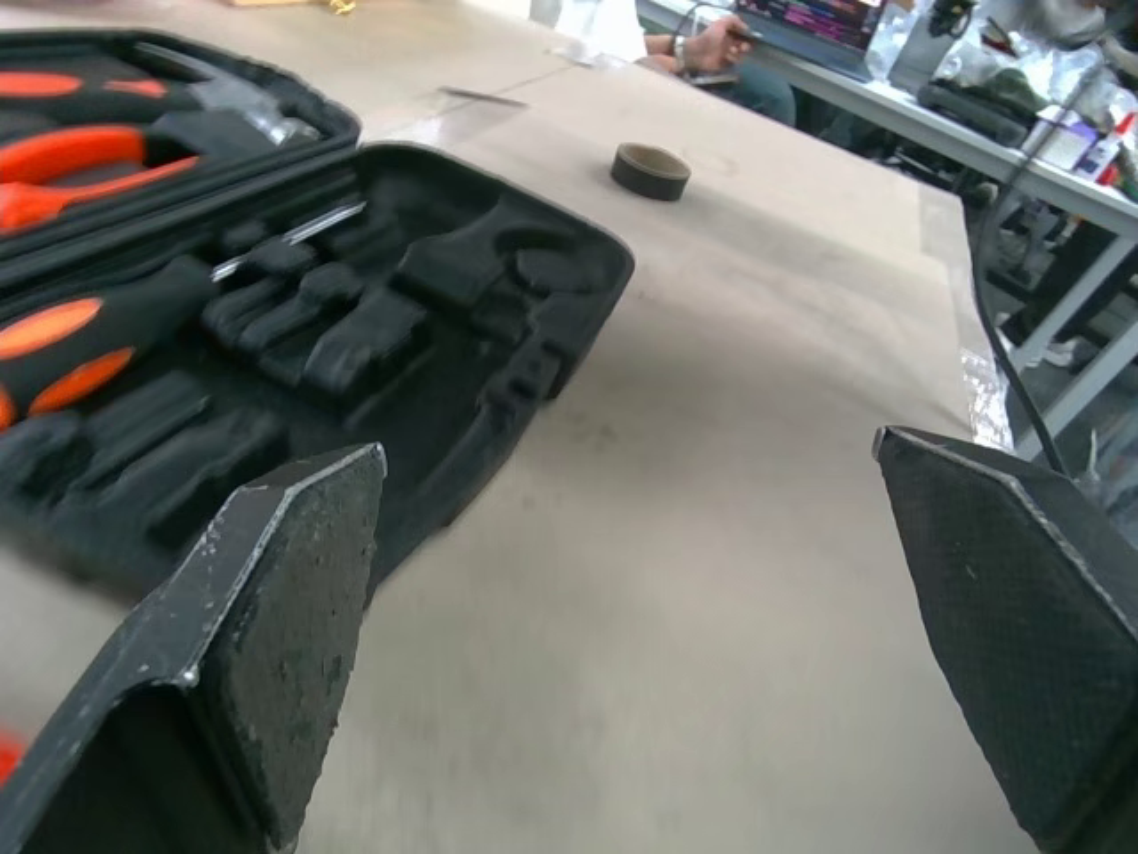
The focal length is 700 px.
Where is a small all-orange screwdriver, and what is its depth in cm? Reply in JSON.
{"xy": [73, 346], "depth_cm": 17.9}
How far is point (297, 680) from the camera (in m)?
0.07
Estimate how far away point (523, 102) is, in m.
0.52
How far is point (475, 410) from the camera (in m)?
0.23
